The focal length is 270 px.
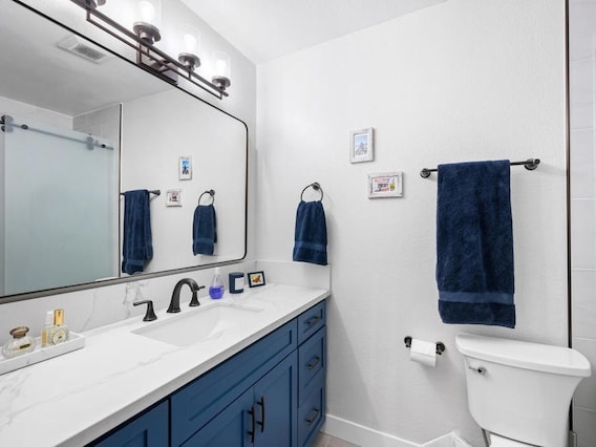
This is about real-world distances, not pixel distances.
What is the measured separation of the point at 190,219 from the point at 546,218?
1.74m

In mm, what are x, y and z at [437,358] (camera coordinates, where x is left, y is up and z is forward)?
(-726, -702, 1360)

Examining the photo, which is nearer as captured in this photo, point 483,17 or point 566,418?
point 566,418

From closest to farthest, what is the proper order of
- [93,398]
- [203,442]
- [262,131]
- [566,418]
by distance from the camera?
[93,398] < [203,442] < [566,418] < [262,131]

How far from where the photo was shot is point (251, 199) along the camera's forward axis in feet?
6.33

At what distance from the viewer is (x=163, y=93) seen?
134 centimetres

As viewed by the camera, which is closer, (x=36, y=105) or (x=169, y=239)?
(x=36, y=105)

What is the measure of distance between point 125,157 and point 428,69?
156 centimetres

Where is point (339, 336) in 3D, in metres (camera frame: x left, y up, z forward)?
(-0.26, -0.69, 1.63)

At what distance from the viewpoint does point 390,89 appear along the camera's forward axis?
150cm

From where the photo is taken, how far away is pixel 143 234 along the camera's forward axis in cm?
128

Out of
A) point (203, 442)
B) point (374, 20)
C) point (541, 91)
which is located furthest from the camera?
point (374, 20)

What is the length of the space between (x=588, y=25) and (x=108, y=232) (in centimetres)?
221

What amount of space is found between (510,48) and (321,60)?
1006mm

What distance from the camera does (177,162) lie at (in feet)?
4.68

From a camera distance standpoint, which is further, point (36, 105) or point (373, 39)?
point (373, 39)

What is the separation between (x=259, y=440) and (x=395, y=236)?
1.11 m

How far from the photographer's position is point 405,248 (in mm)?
1443

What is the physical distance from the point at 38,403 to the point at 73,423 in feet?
0.51

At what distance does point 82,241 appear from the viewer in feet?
3.48

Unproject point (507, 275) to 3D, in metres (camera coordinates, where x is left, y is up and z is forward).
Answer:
(-0.92, -0.23, 1.14)

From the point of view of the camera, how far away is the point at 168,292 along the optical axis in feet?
4.48

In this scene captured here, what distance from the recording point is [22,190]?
923mm
